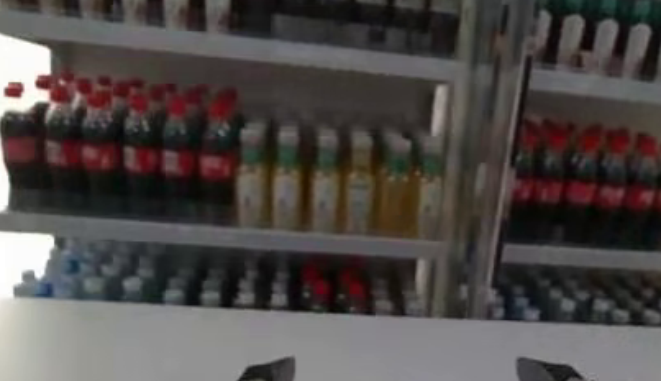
the spot at column 355, row 105 depth from viewpoint: 139.1 cm
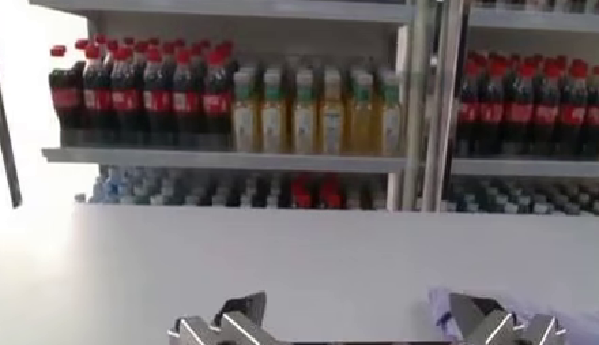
the spot at column 584, row 38 depth from viewpoint: 136.2 cm
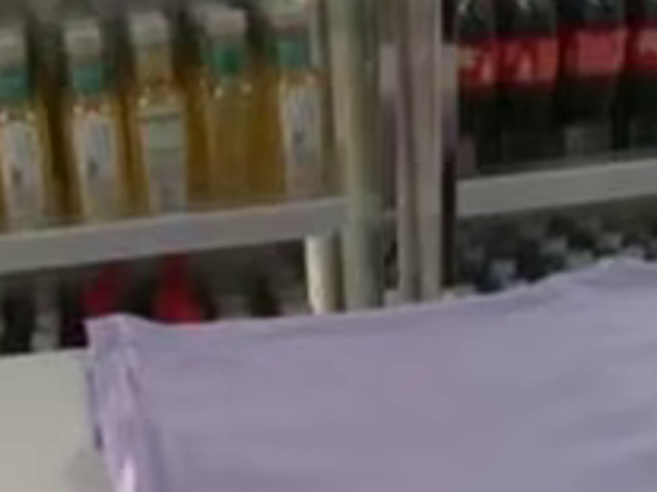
the spot at column 303, row 293 depth from viewpoint: 128.6 cm
